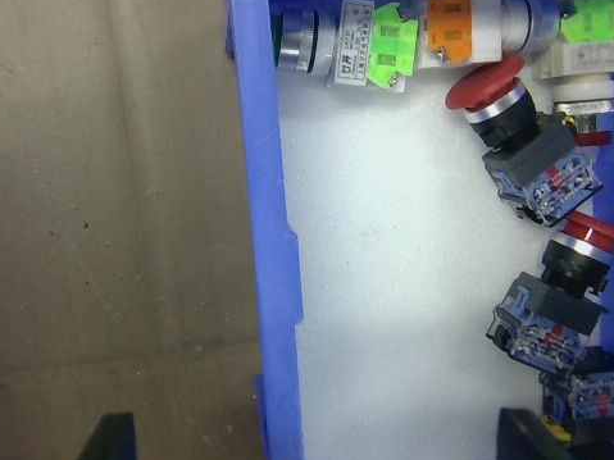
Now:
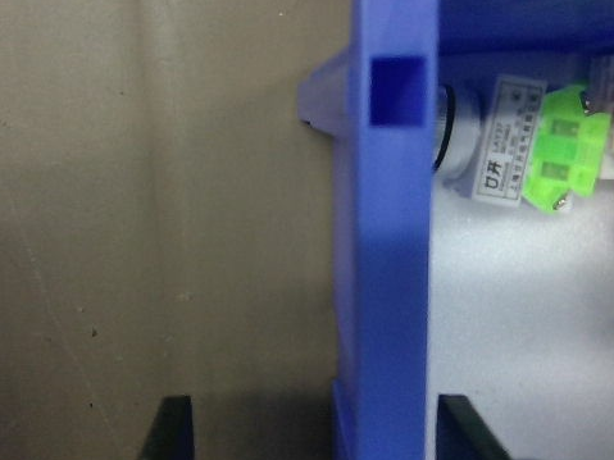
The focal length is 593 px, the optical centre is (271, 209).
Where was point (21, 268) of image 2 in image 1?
[28, 178]
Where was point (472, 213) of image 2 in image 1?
[345, 104]
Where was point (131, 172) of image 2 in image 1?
[106, 100]
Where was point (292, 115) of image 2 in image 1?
[221, 53]
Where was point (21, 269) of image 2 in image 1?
[28, 179]
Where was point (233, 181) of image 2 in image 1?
[182, 101]
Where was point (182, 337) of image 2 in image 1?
[153, 221]
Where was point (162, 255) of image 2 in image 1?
[133, 160]
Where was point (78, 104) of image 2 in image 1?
[65, 52]
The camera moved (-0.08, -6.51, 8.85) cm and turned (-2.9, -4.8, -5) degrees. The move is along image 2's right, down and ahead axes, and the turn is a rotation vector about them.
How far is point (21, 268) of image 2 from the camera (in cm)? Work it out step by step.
In image 1: (28, 178)
Lens distortion: small
With the camera's turn undone = (28, 178) rotated by (2.9, 4.8, 5) degrees = (88, 131)
Disparity in y = 131 - 268 = -137 px
Pixels from centre = 131 - 209 = -78 px
Depth = (focal length × move down - pixels from centre × move ahead) / disparity = (593 × (-6.51) - (-78) × 8.85) / (-137) = (-3860.43 - (-690.3)) / (-137) = -3170.13 / (-137) = 23.1 cm
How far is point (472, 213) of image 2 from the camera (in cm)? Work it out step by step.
In image 1: (345, 104)
Lens distortion: small
With the camera's turn undone = (345, 104) rotated by (2.9, 4.8, 5) degrees = (408, 80)
Disparity in y = 80 - 213 = -133 px
Pixels from centre = 80 - 209 = -129 px
Depth = (focal length × move down - pixels from centre × move ahead) / disparity = (593 × (-6.51) - (-129) × 8.85) / (-133) = (-3860.43 - (-1141.65)) / (-133) = -2718.78 / (-133) = 20.4 cm
